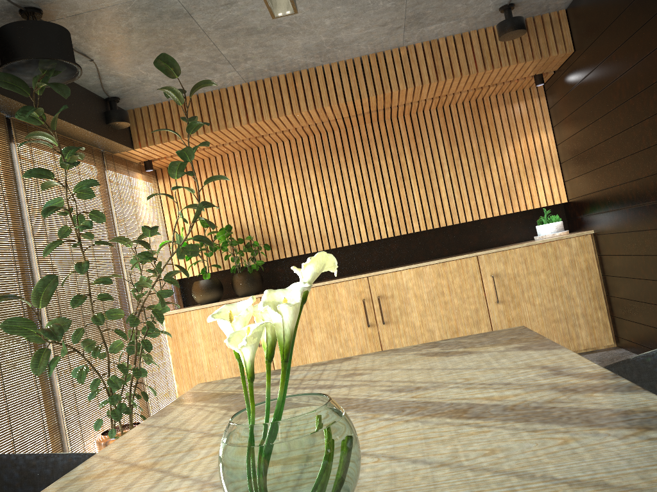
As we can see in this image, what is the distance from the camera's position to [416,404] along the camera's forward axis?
190cm

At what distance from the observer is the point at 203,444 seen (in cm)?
191

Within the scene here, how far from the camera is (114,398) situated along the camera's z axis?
4.50 metres

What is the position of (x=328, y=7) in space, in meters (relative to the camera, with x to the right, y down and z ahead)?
(0.00, -1.93, 4.60)

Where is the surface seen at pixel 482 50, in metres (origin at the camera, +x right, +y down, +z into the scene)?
(1.55, -1.98, 5.75)

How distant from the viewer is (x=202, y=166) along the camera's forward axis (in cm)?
718

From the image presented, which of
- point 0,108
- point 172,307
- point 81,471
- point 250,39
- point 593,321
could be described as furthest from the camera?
point 172,307

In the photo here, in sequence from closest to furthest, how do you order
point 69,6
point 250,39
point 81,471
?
point 81,471 < point 69,6 < point 250,39

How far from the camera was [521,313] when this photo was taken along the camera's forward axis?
617 centimetres

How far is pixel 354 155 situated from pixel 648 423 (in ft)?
19.2

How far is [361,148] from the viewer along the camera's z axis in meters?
6.98

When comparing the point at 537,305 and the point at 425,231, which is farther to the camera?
the point at 425,231

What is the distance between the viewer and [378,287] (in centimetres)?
633

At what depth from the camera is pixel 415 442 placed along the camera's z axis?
1.53 metres

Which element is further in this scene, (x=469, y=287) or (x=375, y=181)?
(x=375, y=181)

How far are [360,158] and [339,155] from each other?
271 mm

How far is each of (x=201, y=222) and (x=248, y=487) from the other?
6.04 m

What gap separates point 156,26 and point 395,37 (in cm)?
231

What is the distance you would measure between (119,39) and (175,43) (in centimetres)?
46

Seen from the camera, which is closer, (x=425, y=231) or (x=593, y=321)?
(x=593, y=321)

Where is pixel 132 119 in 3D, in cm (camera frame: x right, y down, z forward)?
(-210, -136, 610)

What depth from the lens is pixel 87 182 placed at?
13.4 ft

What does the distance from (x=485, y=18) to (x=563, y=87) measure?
51.4 inches
